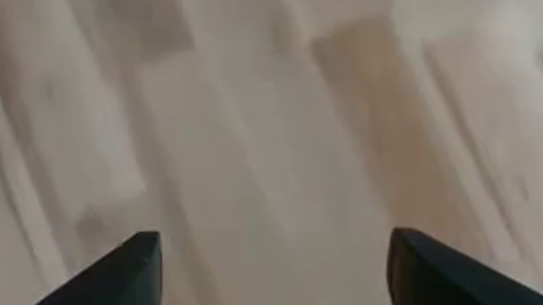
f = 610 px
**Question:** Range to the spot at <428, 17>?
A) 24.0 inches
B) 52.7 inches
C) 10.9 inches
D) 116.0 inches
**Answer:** C

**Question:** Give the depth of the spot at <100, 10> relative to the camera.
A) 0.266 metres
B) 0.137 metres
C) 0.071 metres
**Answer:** A

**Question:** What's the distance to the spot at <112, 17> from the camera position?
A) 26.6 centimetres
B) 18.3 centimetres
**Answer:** A

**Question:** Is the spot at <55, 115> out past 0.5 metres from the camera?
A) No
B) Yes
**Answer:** A

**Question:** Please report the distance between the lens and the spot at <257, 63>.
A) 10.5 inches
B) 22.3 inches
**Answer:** A

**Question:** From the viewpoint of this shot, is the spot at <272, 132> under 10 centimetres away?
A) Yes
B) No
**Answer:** B

